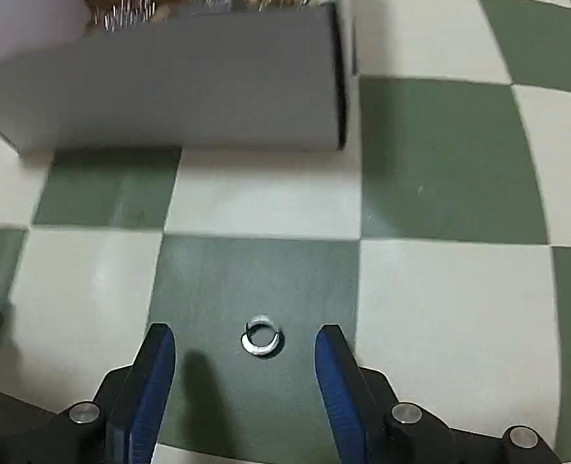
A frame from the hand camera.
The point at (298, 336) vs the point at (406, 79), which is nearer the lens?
the point at (298, 336)
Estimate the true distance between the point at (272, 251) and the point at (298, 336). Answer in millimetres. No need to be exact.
33 mm
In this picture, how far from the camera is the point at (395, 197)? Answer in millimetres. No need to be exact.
150 mm
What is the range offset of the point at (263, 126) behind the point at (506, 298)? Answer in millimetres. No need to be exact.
23 mm
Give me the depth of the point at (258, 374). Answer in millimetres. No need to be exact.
131 mm
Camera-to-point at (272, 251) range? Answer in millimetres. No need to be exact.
148 mm
